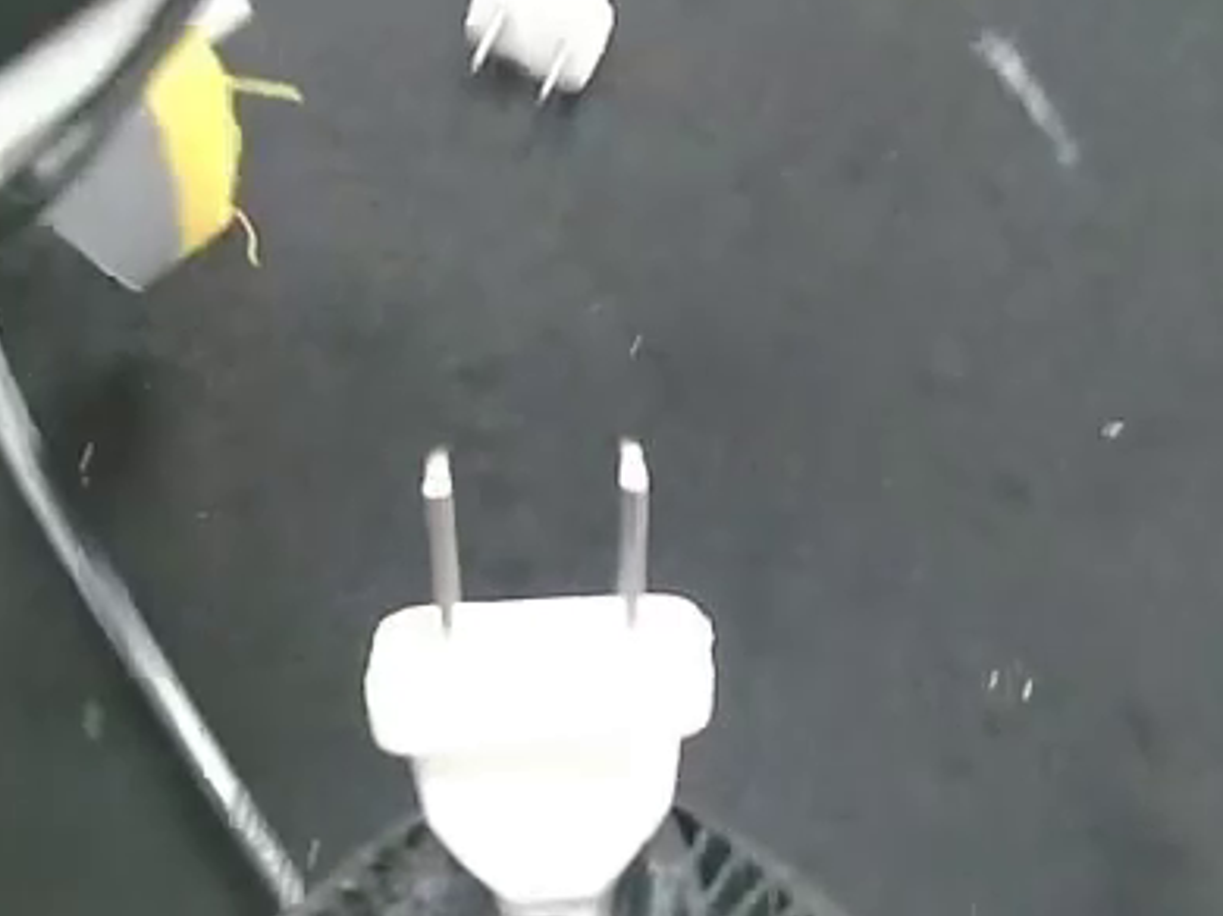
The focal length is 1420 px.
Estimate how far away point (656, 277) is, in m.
0.254
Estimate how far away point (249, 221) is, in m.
0.229
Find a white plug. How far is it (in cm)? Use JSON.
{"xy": [537, 710], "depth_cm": 10.7}
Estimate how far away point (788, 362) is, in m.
0.258
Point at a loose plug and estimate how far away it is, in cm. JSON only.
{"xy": [537, 4], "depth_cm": 25.2}
